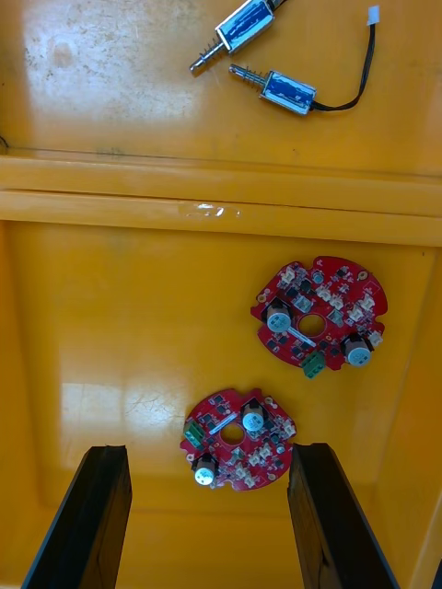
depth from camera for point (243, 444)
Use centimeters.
29 centimeters.
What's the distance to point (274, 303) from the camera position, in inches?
10 inches.
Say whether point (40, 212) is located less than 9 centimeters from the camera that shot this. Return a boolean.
False
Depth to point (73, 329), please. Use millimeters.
274 millimeters.
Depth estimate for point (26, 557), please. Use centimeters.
29 centimeters.
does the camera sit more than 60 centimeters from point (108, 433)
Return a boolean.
False
